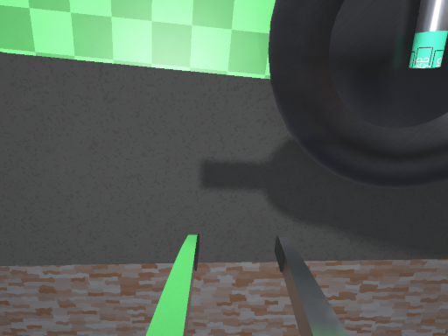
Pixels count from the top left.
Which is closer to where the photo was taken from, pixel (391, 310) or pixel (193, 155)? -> pixel (193, 155)
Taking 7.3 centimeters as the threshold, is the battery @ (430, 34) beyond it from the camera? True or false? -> true
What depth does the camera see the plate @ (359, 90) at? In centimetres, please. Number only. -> 21.0
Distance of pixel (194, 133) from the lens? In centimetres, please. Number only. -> 22.9
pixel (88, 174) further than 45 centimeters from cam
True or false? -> false
